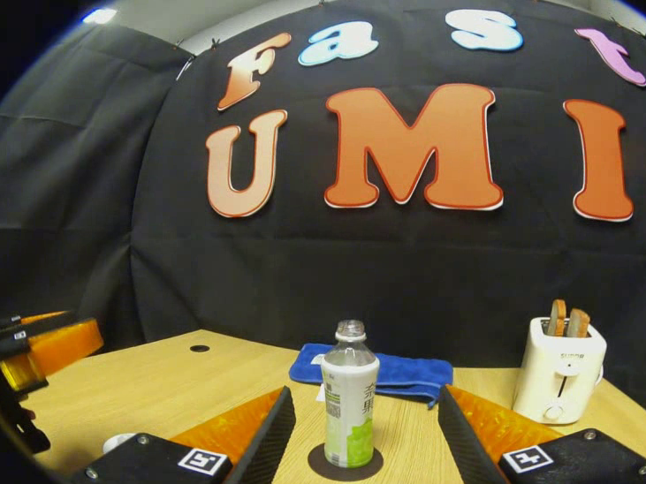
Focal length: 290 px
point (129, 248) depth value ... 82.1 cm
viewer distance to point (244, 449) ... 7.6 cm
point (161, 252) distance to camera ... 80.9 cm
point (430, 232) or point (291, 203) in front ... point (430, 232)
